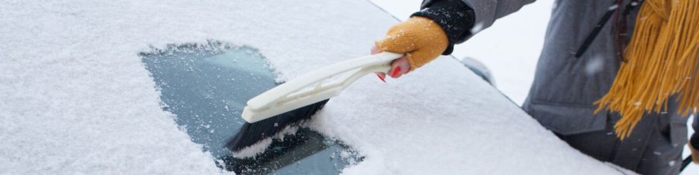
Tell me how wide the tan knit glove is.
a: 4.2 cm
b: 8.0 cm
b
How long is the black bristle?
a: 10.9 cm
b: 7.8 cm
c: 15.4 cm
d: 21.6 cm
c
